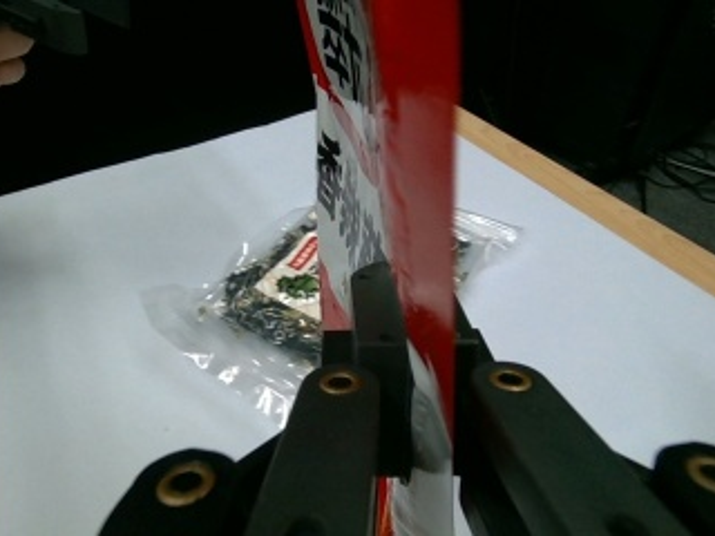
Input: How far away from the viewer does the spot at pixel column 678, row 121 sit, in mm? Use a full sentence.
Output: The camera sees the spot at pixel column 678, row 121 at a depth of 1625 millimetres.
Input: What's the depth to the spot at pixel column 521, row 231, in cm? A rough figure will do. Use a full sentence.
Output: The spot at pixel column 521, row 231 has a depth from the camera of 44 centimetres.
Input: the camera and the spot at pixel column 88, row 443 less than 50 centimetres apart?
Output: Yes.
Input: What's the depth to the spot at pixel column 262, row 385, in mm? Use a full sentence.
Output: The range from the camera to the spot at pixel column 262, row 385 is 333 millimetres.
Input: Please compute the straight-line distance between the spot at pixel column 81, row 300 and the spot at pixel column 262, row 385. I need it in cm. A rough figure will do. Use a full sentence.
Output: Going straight from the spot at pixel column 81, row 300 to the spot at pixel column 262, row 385 covers 18 centimetres.
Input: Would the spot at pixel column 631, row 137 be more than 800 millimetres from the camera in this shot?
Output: Yes.
